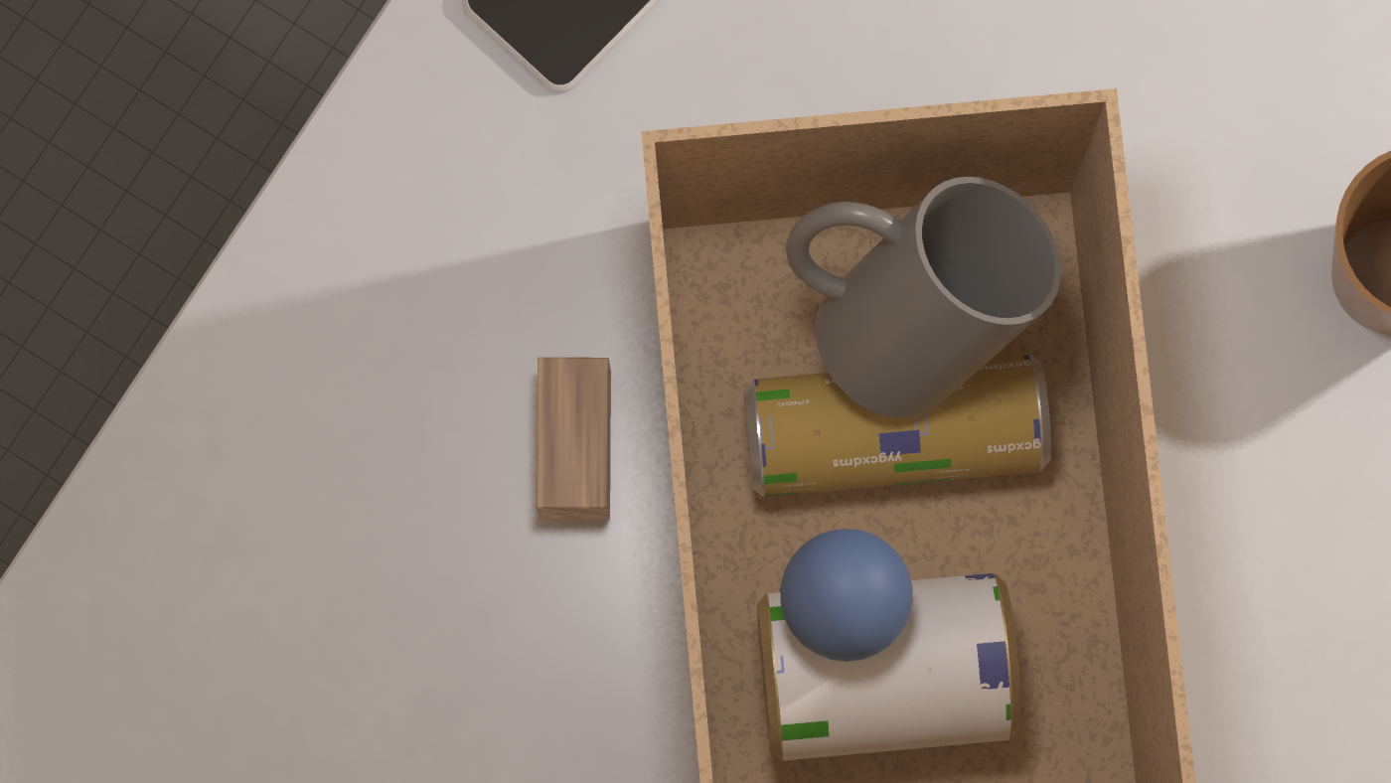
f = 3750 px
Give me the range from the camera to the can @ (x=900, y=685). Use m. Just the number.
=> 1.62
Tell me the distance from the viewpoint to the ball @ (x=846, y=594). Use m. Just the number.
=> 1.58
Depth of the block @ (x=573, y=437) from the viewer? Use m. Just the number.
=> 1.68
